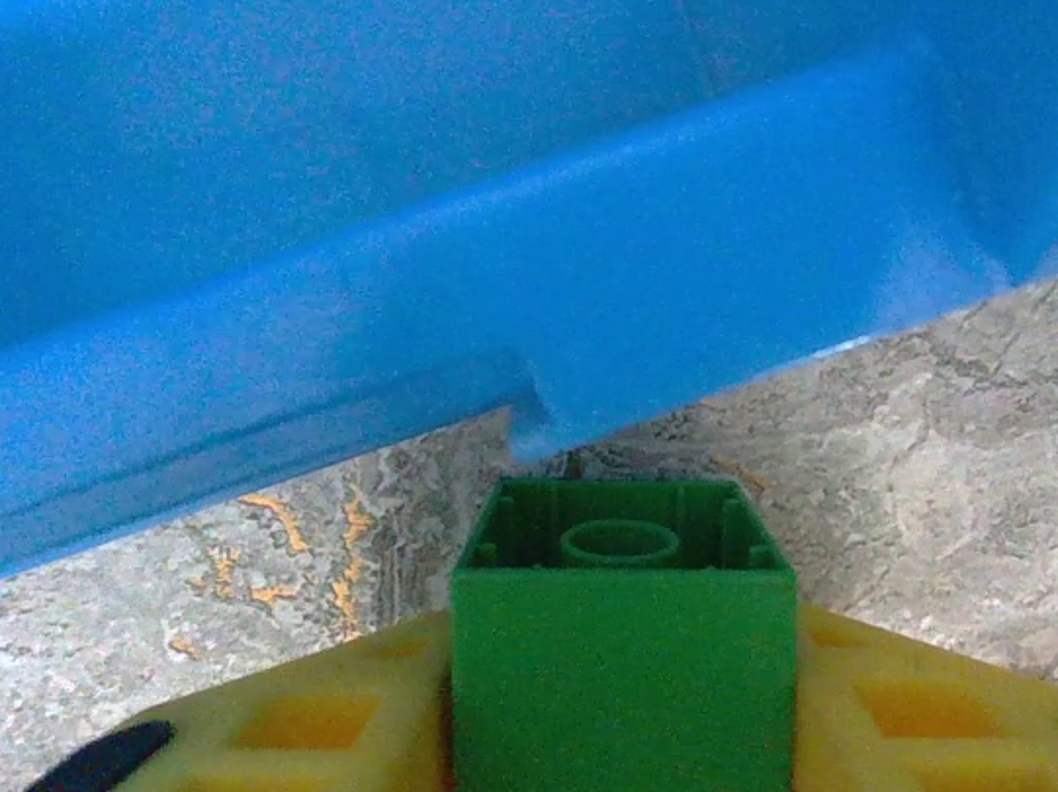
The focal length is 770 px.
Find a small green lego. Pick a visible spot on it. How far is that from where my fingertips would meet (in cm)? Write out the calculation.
Where the fingertips would meet: pixel (619, 642), depth: about 9.3 cm
Small green lego: pixel (626, 665), depth: about 6.9 cm
Forward = object depth - fingertip depth = 6.9 - 9.3 = -2.4 cm
Right of the fingertips: about 0.0 cm
Down from the fingertips: about -0.7 cm
Distance = sqrt(forward^2 + right^2 + down^2) = sqrt((-2.4)^2 + 0.0^2 + (-0.7)^2) = 2.5 cm
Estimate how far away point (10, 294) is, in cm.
9.4
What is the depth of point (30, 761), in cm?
10.3
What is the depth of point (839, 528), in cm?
10.1
